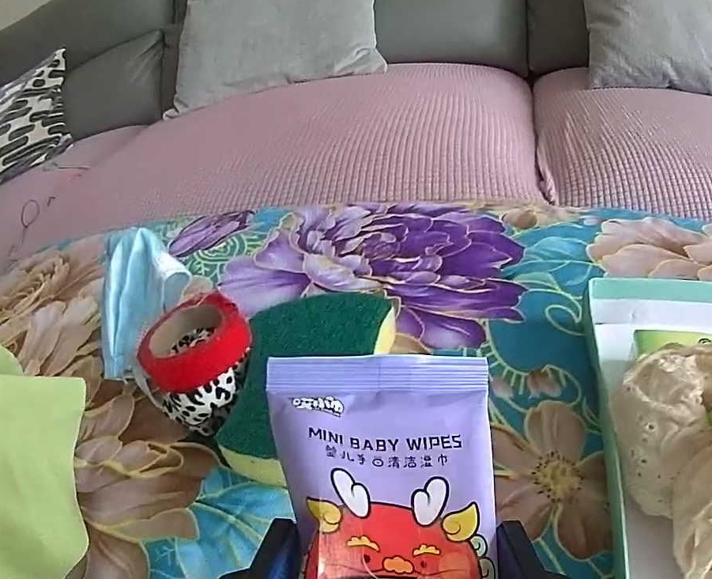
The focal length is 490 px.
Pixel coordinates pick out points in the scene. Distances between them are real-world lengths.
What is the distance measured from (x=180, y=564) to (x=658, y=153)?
51.4cm

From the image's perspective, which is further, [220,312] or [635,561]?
[220,312]

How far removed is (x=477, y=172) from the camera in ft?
1.44

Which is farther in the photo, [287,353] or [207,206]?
[207,206]

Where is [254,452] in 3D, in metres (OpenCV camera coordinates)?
(-0.042, 0.065, 0.187)

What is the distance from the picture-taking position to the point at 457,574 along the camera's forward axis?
0.296 feet

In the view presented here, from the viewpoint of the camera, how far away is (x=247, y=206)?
1.457 ft

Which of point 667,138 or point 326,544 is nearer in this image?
point 326,544

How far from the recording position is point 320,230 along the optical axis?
0.37 m

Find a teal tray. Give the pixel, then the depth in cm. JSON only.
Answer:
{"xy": [607, 415], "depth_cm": 17.0}

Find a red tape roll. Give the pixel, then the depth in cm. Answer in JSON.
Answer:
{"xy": [196, 342], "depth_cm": 22.9}

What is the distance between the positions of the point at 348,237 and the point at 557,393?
18.9cm

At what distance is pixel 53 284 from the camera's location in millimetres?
411

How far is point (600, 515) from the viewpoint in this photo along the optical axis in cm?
16.0

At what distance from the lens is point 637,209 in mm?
371

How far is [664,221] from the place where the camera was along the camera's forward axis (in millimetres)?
311

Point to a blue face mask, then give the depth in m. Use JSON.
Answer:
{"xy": [129, 296], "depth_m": 0.253}

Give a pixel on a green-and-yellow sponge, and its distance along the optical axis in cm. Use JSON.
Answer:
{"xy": [320, 336], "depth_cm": 23.0}

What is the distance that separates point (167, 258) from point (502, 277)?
7.48 inches

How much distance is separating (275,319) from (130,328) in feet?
0.28

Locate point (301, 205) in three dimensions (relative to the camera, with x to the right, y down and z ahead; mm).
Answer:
(-47, -74, 418)
